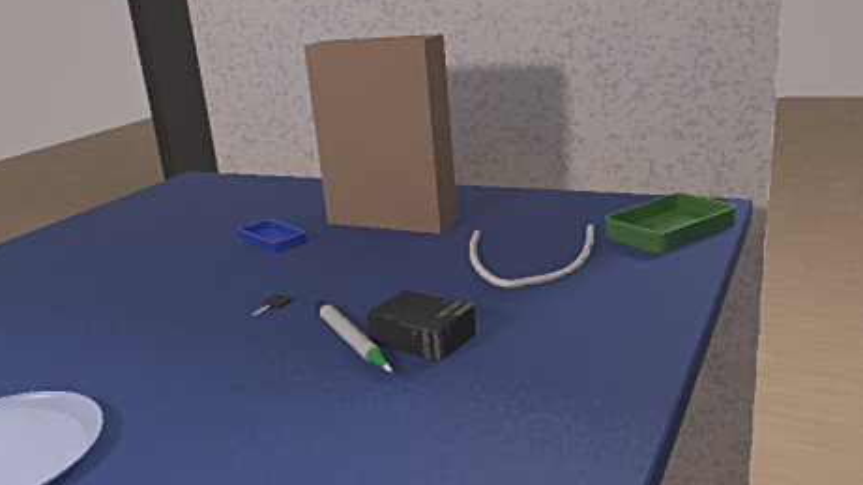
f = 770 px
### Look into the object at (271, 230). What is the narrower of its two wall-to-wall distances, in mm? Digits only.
40

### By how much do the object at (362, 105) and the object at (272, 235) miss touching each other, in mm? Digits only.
54

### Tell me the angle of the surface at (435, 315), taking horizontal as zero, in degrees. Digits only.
1

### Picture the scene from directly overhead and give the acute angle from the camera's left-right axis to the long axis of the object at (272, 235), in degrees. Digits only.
49

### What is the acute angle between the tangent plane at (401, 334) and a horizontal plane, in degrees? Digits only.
90

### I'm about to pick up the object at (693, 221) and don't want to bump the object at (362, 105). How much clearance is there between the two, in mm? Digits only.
177

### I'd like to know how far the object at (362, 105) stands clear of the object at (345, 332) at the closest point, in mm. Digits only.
215

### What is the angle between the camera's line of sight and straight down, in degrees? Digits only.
70

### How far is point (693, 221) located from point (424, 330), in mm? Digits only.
339

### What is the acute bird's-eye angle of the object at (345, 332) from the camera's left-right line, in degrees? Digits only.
61

